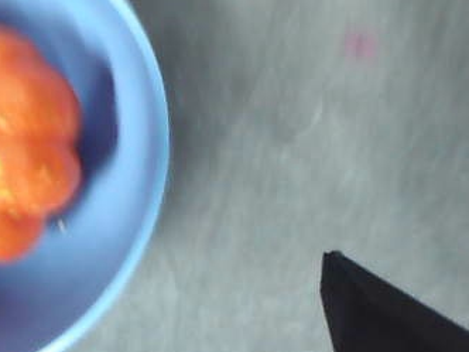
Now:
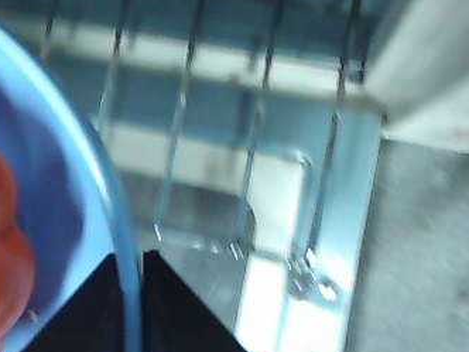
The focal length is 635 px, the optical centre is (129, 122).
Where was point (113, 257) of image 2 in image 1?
on the gripper
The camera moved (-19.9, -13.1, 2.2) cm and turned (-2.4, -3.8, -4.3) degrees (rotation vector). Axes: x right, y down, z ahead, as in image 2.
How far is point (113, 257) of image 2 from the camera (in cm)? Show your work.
Match in image 1: it moves with the camera, so can't triangulate
Depth ≈ 11.9 cm
